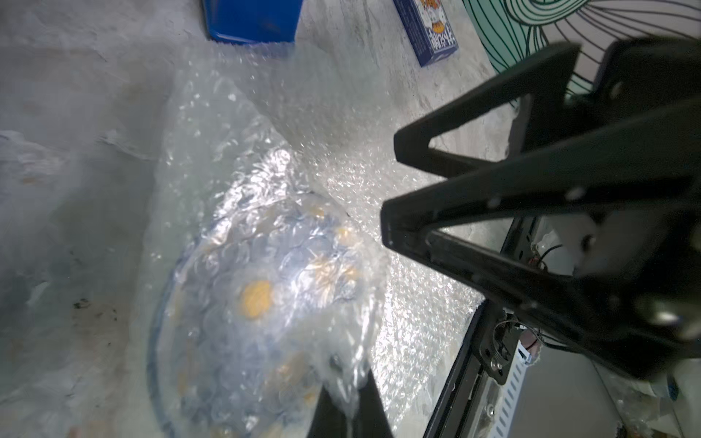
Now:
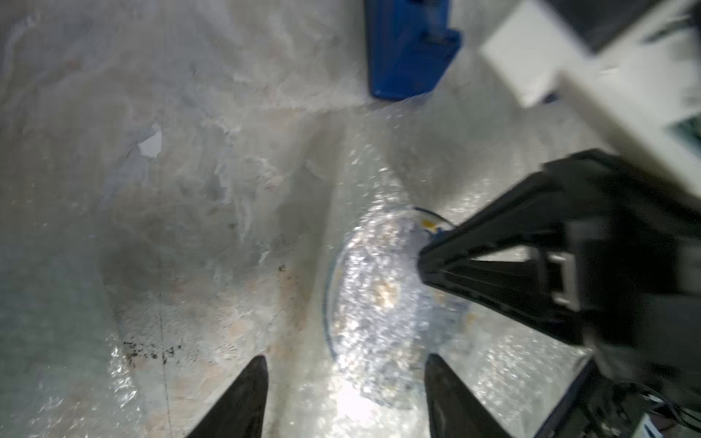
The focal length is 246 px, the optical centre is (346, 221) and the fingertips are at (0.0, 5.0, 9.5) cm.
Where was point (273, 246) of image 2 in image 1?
[56, 273]
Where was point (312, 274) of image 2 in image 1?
[132, 304]
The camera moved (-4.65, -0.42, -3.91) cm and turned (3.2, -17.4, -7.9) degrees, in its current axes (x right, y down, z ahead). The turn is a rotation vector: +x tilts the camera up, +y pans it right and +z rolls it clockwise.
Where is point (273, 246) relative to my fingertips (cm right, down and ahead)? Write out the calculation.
Same point in image 1: (56, 273)
Lens distortion: small
Without the rotation = (56, 273) rotated by (-3.2, 17.4, 7.9) degrees = (185, 247)
Shift in x = 185 - 273 = -88 px
Pixels from centre = 185 - 346 = -161 px
Depth = (focal length × move right - pixels from centre × move ahead) / shift = (246 × (-4.65) - (-161) × (-3.91)) / (-88) = (-1143.9 - 629.51) / (-88) = -1773.41 / (-88) = 20.2 cm
Right of the camera = (x - centre x) × depth / focal length = (273 - 346) × 20.2 / 246 = -6.0 cm
Down from the camera = (y - centre y) × depth / focal length = (246 - 221) × 20.2 / 246 = 2.1 cm
From the fingertips = (right, down, depth) - fingertips = (-6.0, 2.1, 20.2) - (0.0, 5.0, 9.5) = (-6.0, -2.9, 10.7) cm
Would the fingertips close on that exact spot? no
